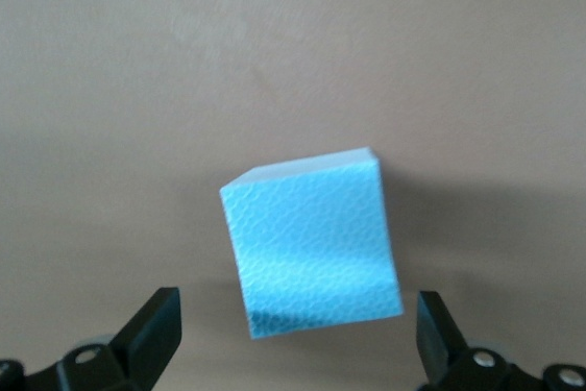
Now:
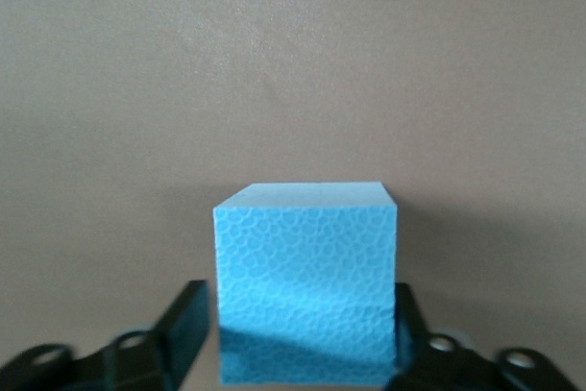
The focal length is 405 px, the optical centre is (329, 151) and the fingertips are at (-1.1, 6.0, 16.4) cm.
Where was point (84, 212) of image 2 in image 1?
[102, 203]
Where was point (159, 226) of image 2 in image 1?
[171, 209]
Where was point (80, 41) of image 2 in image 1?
[83, 47]
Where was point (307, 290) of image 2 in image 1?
[312, 246]
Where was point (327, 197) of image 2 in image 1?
[318, 165]
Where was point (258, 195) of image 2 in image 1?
[258, 174]
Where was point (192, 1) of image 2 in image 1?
[180, 1]
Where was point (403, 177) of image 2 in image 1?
[386, 146]
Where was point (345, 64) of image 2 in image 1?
[325, 46]
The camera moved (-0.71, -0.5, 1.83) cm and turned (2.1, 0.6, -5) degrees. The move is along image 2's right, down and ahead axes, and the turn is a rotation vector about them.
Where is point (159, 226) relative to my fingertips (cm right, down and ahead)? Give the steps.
In image 1: (171, 209)
Lens distortion: small
Corrected for the turn = (171, 209) rotated by (-2.1, -0.6, 5) degrees = (160, 210)
Shift in y = 210 - 226 = -16 px
Pixels from centre = 210 - 151 = 59 px
Depth = (focal length * move down - pixels from centre * move ahead) / shift = (405 * (-0.5) - 59 * 1.83) / (-16) = (-202.5 - 107.97) / (-16) = -310.47 / (-16) = 19.4 cm
Right of the camera = (x - centre x) * depth / focal length = (159 - 329) * 19.4 / 405 = -8.1 cm
Down from the camera = (y - centre y) * depth / focal length = (226 - 151) * 19.4 / 405 = 3.6 cm
Offset = (right, down, depth) - fingertips = (-8.1, 3.6, 19.4) - (-1.1, 6.0, 16.4) = (-7.0, -2.4, 3.0) cm
Between the fingers? no
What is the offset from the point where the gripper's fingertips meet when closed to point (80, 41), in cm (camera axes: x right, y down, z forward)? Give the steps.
In image 1: (83, 47)
Lens distortion: small
Corrected for the turn = (83, 47) rotated by (-2.1, -0.6, 5) degrees = (89, 41)
Shift in x = 89 - 80 = 9 px, too small to triangulate
Depth ≈ 18.9 cm
Right of the camera = (x - centre x) * depth / focal length = (80 - 329) * 18.9 / 405 = -11.6 cm
Down from the camera = (y - centre y) * depth / focal length = (41 - 151) * 18.9 / 405 = -5.1 cm
Offset = (right, down, depth) - fingertips = (-11.6, -5.1, 18.9) - (-1.1, 6.0, 16.4) = (-10.5, -11.1, 2.5) cm
Between the fingers? no
